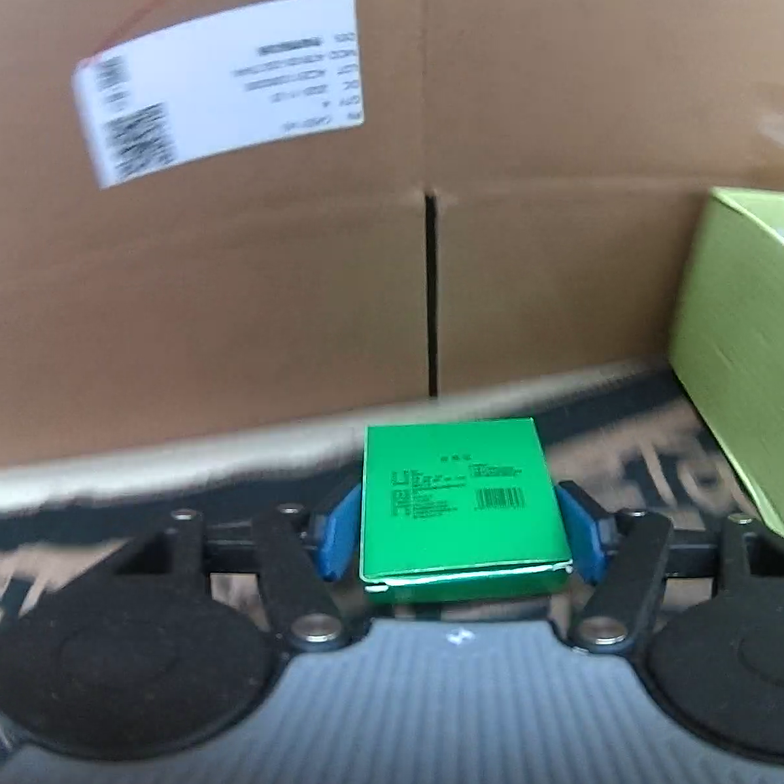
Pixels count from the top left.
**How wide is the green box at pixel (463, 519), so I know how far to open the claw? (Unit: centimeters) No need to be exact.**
5 centimeters

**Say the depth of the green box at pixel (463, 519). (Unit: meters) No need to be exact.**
0.13 meters

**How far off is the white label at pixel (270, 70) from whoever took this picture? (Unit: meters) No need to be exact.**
0.12 meters

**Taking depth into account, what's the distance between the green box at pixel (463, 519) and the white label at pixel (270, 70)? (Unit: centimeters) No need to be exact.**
14 centimeters

